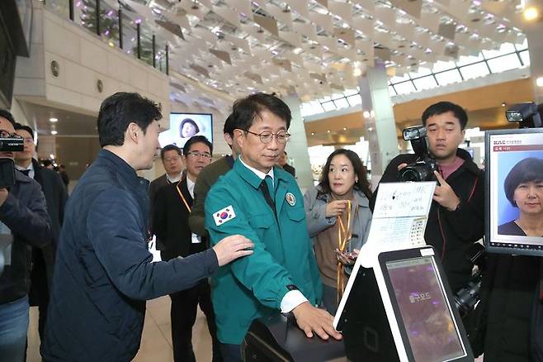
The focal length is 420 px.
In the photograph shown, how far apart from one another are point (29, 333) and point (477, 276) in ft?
12.1

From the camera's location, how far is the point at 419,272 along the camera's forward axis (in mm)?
1001

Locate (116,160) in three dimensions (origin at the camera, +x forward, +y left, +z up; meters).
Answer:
(1.42, 0.52, 0.07)

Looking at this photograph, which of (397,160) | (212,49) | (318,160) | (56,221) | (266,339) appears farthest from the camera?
(318,160)

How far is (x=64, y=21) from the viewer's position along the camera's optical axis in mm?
7359

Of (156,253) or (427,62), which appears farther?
(427,62)

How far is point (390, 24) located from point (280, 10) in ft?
10.3

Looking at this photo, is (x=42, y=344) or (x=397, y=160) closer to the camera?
(x=42, y=344)

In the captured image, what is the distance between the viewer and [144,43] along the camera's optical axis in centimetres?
1153

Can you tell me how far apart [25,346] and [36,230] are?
34.4 inches

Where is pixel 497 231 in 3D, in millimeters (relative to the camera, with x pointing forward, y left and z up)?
(1173, -624, -138)

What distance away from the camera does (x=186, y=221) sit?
10.2ft

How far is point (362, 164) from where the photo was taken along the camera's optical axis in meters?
2.68

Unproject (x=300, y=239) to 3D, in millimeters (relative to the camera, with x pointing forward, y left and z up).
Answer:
(1613, -111, -221)

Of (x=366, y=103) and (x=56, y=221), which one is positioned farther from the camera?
(x=366, y=103)

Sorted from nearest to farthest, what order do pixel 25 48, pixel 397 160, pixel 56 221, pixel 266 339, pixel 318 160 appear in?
pixel 266 339
pixel 397 160
pixel 56 221
pixel 25 48
pixel 318 160

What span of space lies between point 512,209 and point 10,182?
4.96ft

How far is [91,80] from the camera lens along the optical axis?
8375 mm

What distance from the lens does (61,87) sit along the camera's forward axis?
7.32 m

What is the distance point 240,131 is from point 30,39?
650 centimetres

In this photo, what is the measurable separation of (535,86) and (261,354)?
908cm

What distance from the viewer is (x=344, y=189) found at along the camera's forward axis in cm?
258

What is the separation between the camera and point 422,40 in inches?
550
